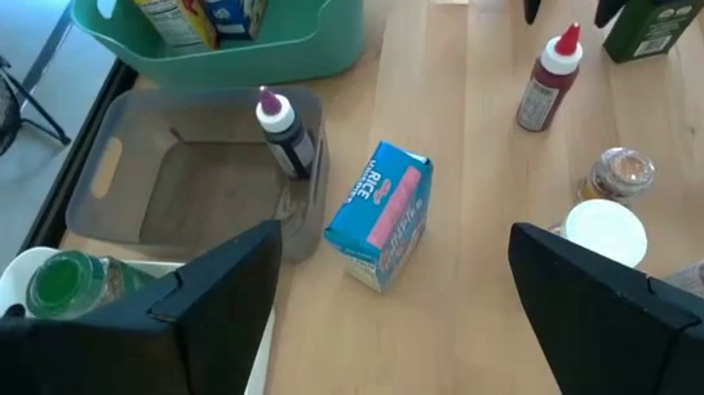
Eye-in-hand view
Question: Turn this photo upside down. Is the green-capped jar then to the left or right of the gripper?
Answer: right

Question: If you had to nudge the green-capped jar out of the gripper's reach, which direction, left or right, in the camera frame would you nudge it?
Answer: left

